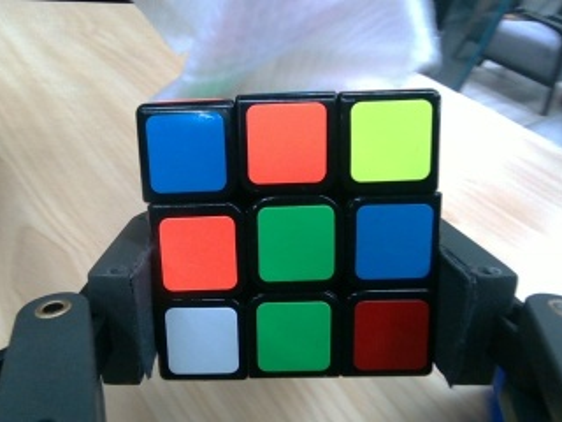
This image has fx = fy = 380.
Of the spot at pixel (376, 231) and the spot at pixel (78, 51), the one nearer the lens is the spot at pixel (376, 231).
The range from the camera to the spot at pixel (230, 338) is 3.2 inches.
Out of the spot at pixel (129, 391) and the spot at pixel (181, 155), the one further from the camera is the spot at pixel (129, 391).
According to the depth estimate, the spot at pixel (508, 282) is 2.8 inches from the camera.
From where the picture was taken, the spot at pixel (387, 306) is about 3.2 inches away.
